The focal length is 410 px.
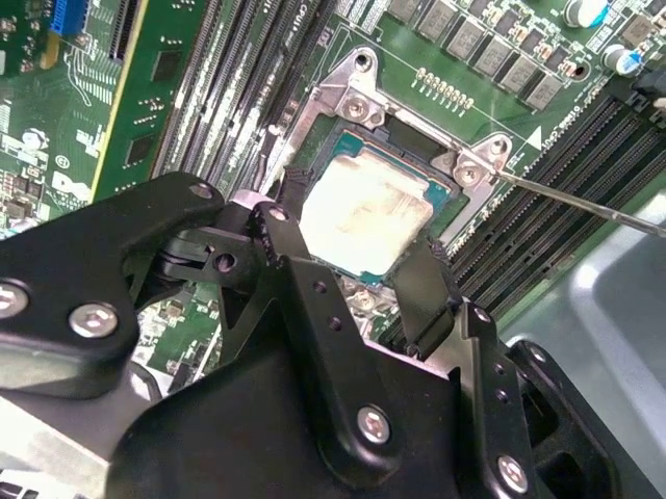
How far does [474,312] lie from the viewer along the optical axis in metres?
0.12

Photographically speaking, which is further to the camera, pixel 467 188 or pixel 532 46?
pixel 467 188

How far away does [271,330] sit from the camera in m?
0.09

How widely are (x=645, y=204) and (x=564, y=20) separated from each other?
0.259ft

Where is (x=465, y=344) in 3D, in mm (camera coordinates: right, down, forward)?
(33, 24, 101)

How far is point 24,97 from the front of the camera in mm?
145

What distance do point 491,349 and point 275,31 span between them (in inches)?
4.38

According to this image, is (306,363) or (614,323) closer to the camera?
(306,363)

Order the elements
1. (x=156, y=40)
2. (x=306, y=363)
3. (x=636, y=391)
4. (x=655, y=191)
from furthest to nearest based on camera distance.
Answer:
1. (x=655, y=191)
2. (x=636, y=391)
3. (x=156, y=40)
4. (x=306, y=363)

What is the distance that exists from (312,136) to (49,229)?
0.307ft

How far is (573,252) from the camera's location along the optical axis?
0.17m

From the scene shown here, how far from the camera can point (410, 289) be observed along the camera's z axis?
143mm

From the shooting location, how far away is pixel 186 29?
11.9cm

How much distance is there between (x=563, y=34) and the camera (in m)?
0.12

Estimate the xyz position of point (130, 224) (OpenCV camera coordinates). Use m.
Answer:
(-0.039, -0.005, 0.080)

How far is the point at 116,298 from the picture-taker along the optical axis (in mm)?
64

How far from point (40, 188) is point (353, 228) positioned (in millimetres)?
126
